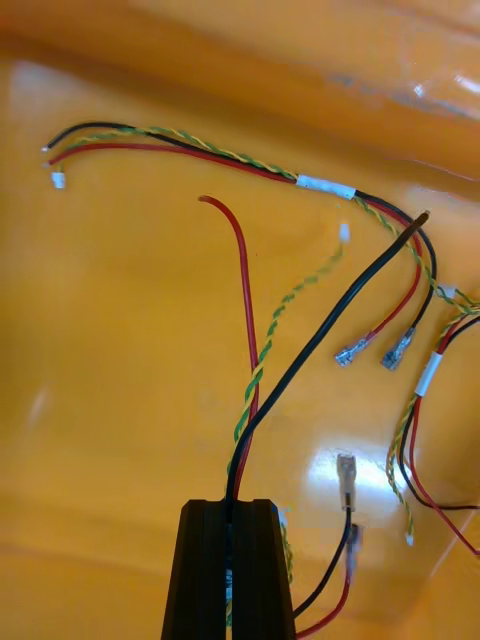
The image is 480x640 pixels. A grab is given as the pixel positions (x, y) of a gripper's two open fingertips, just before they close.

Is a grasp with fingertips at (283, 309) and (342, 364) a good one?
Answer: No

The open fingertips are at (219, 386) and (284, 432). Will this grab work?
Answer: Yes

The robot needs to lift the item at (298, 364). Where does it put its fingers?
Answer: [[211, 383], [296, 427]]

